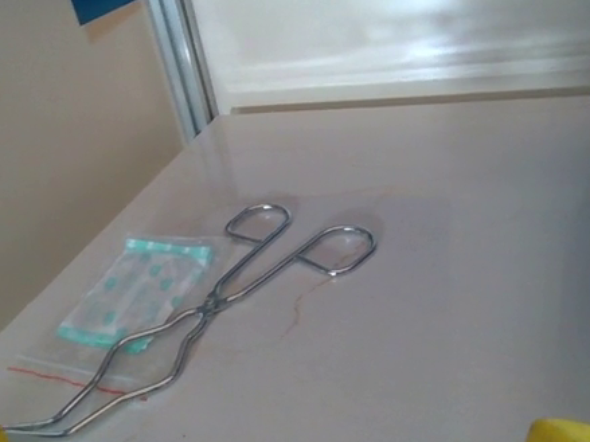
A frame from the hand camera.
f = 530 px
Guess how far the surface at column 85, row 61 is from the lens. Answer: 446 millimeters
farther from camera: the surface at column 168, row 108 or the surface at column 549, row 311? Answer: the surface at column 168, row 108
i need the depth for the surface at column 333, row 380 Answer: 242 millimeters
